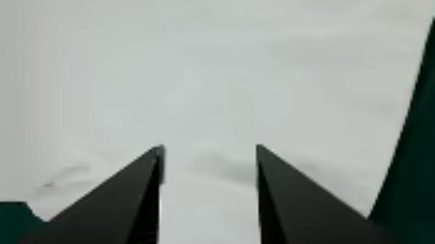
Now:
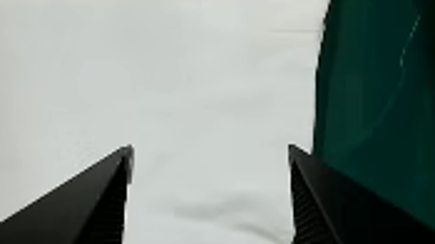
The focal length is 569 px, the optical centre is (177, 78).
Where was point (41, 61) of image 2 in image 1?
[183, 1]
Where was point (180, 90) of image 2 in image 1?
[368, 78]
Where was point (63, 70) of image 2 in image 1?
[211, 20]
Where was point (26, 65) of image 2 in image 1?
[160, 3]
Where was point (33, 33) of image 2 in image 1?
out of view
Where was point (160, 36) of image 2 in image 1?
[364, 3]
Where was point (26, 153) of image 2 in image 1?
[132, 108]
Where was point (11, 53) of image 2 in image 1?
out of view
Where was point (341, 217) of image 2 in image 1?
on the gripper
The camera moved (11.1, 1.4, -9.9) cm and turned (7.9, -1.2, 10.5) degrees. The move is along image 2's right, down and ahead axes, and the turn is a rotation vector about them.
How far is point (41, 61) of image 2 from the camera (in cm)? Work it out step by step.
In image 1: (183, 1)
Lens distortion: small
Without the rotation = (183, 1) rotated by (-7.9, 1.2, -10.5) degrees = (188, 79)
Parallax in x = 188 − 41 = 147 px
Pixels from centre = 188 − 177 = 11 px
Depth = (focal length × move right − pixels from centre × move ahead) / parallax = (569 × 11.1 − 11 × (-9.9)) / 147 = (6315.9 − (-108.9)) / 147 = 6424.8 / 147 = 43.7 cm
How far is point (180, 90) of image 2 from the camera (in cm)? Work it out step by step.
In image 1: (368, 78)
Lens distortion: small
Without the rotation = (368, 78) rotated by (-7.9, 1.2, -10.5) degrees = (386, 120)
Parallax in x = 386 − 180 = 206 px
Pixels from centre = 386 − 177 = 209 px
Depth = (focal length × move right − pixels from centre × move ahead) / parallax = (569 × 11.1 − 209 × (-9.9)) / 206 = (6315.9 − (-2069.1)) / 206 = 8385 / 206 = 40.7 cm
